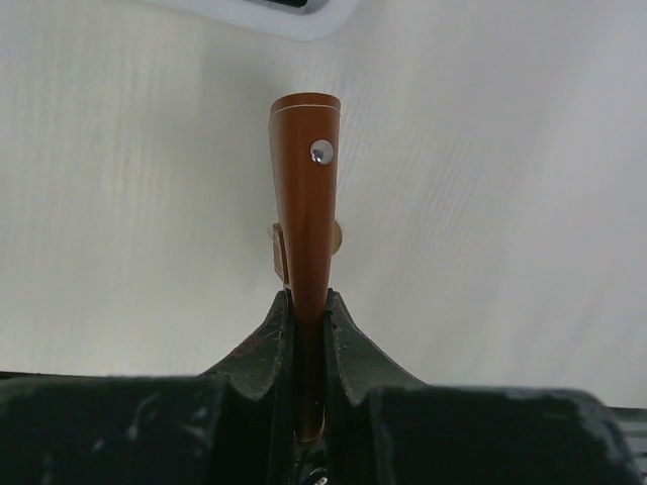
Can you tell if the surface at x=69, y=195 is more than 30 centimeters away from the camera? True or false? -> False.
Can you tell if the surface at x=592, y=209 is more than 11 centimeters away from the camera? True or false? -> True.
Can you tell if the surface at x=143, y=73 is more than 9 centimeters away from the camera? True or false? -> True.
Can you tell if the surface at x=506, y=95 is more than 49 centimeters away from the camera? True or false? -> False.
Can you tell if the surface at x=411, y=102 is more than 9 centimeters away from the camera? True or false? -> True.
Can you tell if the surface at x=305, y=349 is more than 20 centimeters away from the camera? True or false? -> False.
